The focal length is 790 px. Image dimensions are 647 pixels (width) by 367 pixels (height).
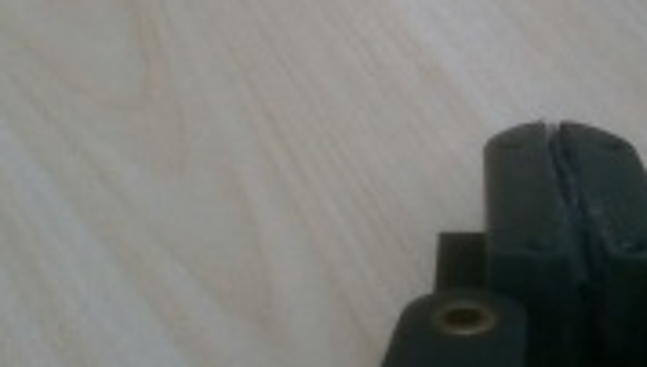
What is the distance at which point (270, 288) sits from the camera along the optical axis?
128 millimetres

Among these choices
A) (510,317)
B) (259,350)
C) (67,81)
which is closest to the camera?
(510,317)

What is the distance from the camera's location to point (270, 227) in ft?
0.433

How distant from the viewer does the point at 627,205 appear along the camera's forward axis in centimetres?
7.8

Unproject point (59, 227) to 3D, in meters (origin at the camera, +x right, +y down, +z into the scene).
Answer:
(-0.042, 0.007, 0.141)

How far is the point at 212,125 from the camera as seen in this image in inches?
5.53

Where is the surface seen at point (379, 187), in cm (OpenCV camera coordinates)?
(1.0, 0.1, 13.0)

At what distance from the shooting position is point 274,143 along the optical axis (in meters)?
0.137

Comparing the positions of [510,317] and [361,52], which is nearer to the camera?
[510,317]

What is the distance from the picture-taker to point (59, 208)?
14.2 cm

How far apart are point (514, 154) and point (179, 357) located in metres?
0.064

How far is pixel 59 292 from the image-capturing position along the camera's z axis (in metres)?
0.137

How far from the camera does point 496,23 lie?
0.135m

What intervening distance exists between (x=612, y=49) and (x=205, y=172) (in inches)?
2.83

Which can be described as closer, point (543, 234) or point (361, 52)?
point (543, 234)

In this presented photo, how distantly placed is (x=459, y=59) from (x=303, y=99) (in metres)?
0.028

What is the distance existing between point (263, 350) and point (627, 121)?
68 millimetres

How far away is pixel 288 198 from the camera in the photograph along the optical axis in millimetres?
133

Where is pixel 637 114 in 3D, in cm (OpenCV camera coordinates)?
(5.2, -1.1, 12.3)

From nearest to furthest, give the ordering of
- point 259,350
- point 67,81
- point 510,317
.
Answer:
point 510,317 → point 259,350 → point 67,81

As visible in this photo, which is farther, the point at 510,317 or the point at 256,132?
the point at 256,132

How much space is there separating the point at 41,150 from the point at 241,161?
35mm

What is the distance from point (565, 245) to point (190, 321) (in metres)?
0.072
